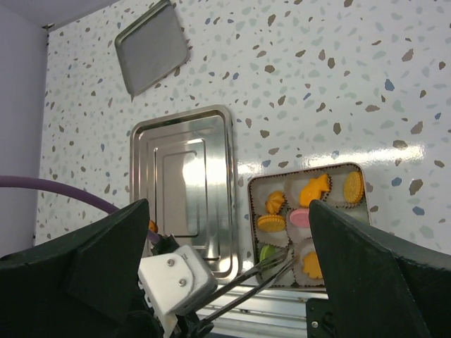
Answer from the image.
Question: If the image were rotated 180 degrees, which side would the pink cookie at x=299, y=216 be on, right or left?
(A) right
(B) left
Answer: (B)

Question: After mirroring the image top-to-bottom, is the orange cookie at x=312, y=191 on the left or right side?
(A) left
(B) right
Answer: (B)

